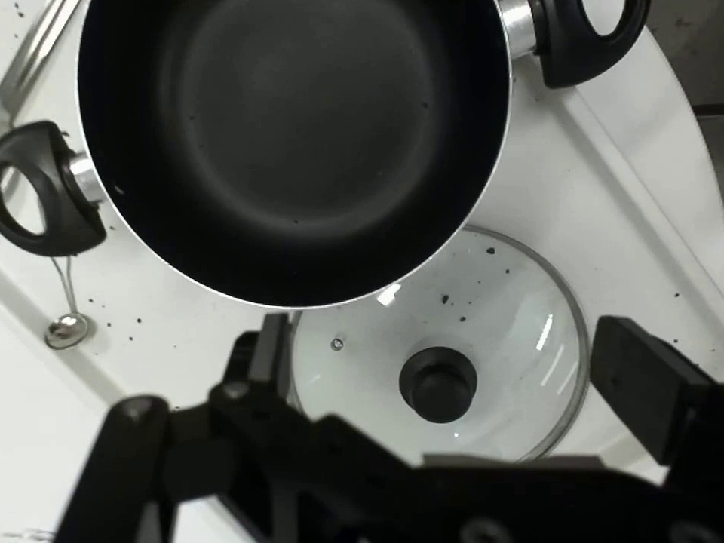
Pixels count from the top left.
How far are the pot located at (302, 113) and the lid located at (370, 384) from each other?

approx. 23.5 cm

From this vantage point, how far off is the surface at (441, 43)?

approx. 39.5 cm

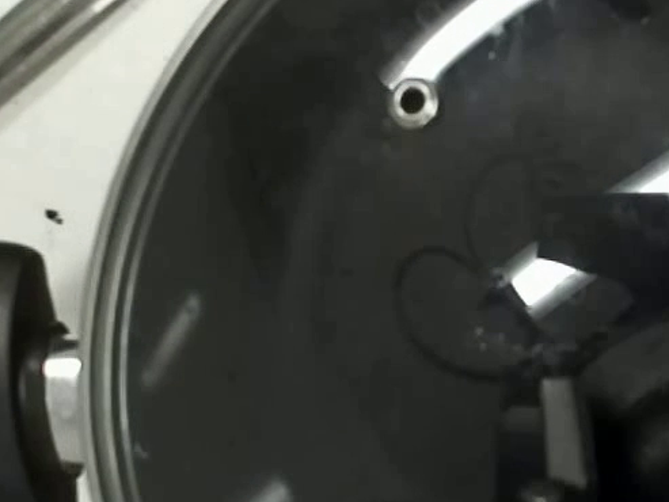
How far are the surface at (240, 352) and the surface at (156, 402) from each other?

approx. 2.2 cm

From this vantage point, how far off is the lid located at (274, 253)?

approx. 23.1 cm

